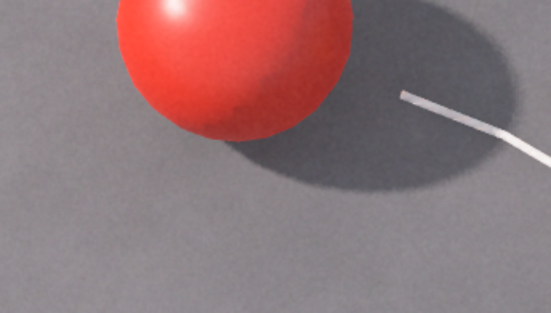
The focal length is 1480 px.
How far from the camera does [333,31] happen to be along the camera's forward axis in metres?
0.507

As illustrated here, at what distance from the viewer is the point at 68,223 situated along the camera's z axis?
21.48 inches

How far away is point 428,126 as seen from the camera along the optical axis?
21.83 inches

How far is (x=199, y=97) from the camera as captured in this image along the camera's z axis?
1.643ft

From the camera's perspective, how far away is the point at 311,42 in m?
0.499

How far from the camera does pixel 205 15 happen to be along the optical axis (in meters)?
0.491

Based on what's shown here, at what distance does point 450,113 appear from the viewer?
0.552m
